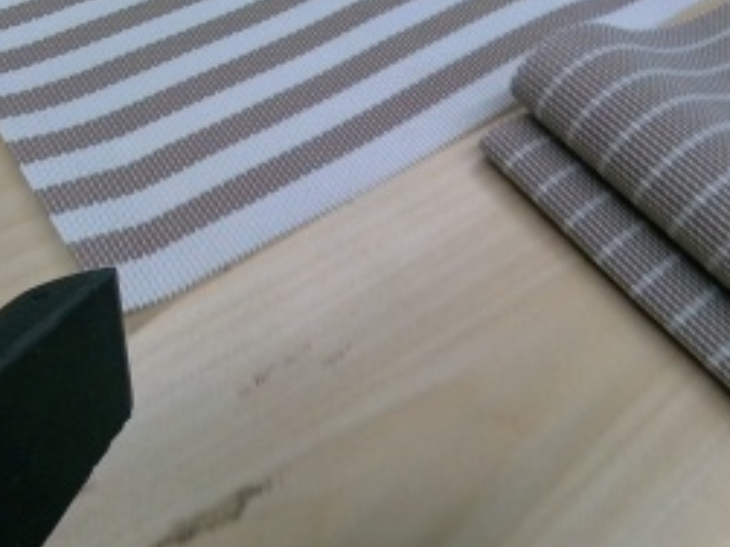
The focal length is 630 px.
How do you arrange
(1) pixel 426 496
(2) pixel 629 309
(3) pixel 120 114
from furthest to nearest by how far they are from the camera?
(3) pixel 120 114
(2) pixel 629 309
(1) pixel 426 496

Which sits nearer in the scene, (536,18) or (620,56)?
(620,56)

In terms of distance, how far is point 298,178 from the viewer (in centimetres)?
19.1

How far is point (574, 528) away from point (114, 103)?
181mm

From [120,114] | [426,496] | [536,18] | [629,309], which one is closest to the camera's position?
[426,496]

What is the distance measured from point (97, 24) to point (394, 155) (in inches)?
4.70

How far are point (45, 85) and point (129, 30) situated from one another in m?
0.036

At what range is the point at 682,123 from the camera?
0.547 feet

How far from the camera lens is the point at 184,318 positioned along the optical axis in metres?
0.167

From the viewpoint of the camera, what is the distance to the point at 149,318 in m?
0.167

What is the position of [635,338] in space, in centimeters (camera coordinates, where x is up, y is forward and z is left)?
(-1.7, 16.8, -7.3)

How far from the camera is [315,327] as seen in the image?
167 mm

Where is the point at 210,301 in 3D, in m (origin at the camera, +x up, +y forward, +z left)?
(-0.007, 0.170, 0.041)

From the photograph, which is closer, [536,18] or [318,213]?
[318,213]

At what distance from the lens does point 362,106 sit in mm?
207

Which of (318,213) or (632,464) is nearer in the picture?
(632,464)

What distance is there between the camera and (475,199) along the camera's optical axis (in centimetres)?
19.0

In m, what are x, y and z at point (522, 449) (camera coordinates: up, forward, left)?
(-0.042, 0.153, -0.038)

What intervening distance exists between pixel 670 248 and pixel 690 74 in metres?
0.073

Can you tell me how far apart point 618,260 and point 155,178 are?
13.5 cm

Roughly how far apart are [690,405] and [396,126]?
0.385ft

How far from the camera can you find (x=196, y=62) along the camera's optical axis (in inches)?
8.44

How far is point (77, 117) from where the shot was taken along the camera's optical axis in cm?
20.0
